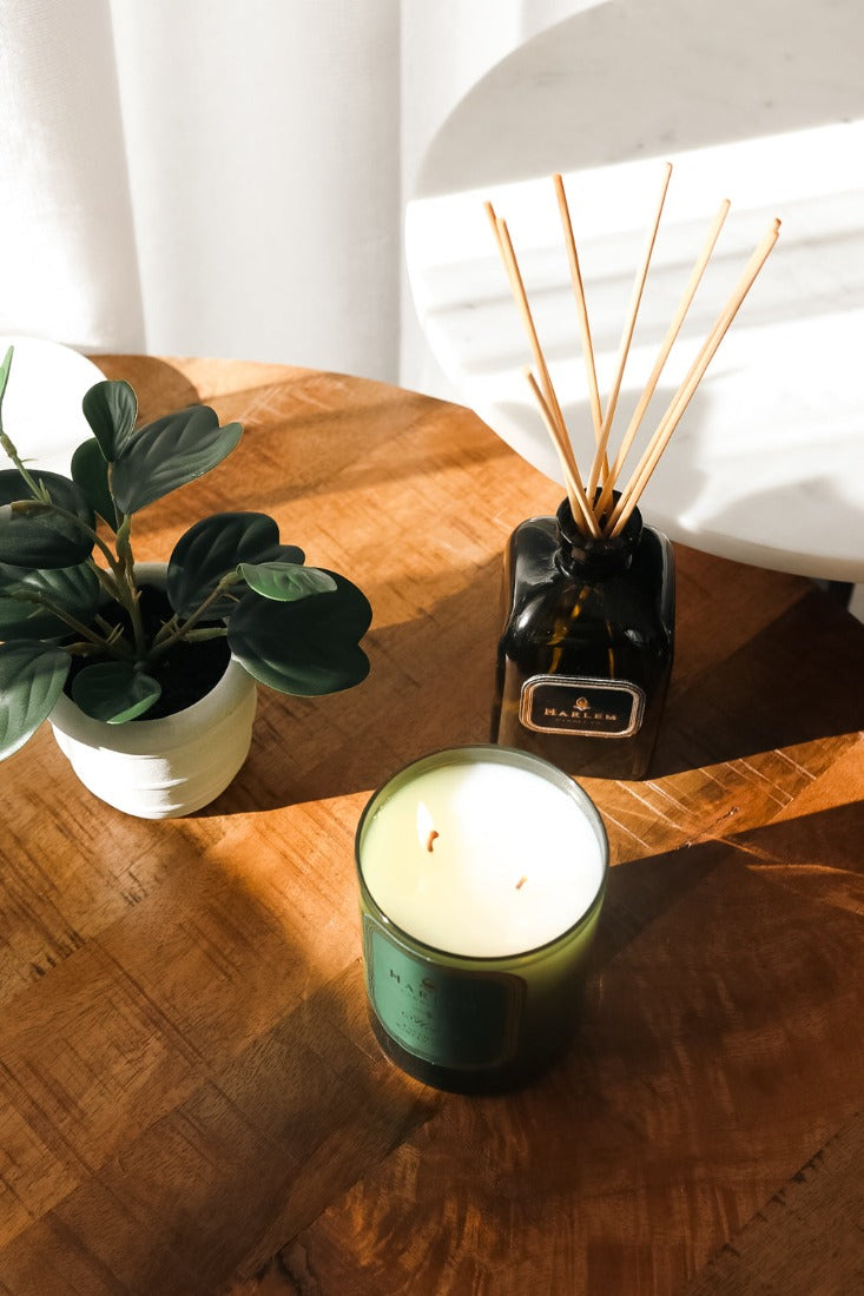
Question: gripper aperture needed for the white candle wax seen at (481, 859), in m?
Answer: 0.084 meters

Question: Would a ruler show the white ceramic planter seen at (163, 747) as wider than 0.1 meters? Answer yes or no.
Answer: No

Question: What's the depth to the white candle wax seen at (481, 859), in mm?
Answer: 690 millimeters

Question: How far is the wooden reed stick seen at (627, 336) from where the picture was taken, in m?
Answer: 0.682 meters

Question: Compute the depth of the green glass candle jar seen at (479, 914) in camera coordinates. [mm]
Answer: 676 millimeters

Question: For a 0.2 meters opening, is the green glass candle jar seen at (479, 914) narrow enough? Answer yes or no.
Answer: Yes

